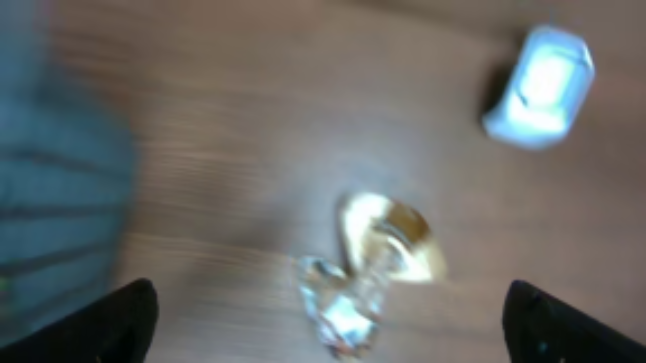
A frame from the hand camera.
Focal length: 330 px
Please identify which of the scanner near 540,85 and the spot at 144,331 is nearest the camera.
the spot at 144,331
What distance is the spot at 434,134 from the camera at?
48.5 centimeters
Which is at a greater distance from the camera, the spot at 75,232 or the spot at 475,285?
the spot at 475,285
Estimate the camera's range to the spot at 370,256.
43.5 centimeters
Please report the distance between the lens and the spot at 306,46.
47.3 centimeters
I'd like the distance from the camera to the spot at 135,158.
42.4 centimeters
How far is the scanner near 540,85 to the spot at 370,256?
32.0 centimeters
